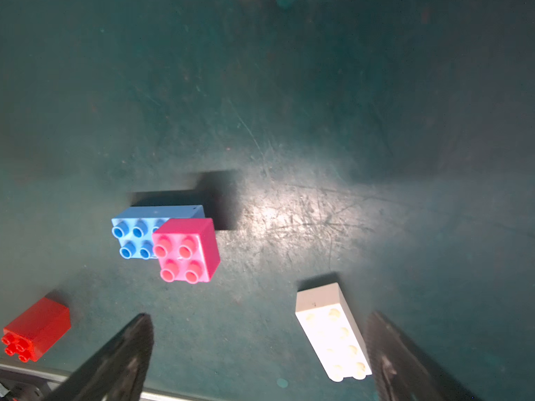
Prompt: Which direction, left or right, aligns the end effector with the blue lego block near x=138, y=221?
Response: left

Prompt: How would the gripper need to translate, in its own coordinates, for its tips to touch the small pink plastic brick? (Unit: cm)
Response: left by 4.0; up by 0.6; forward by 4.8

